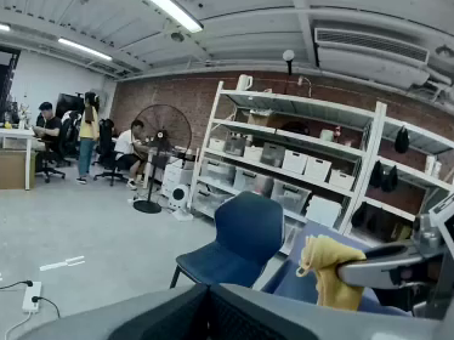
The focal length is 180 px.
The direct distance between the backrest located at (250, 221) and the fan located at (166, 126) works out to 1.856 m.
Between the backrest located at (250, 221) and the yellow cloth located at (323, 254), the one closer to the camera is the yellow cloth.
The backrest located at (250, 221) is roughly 0.446 m across.
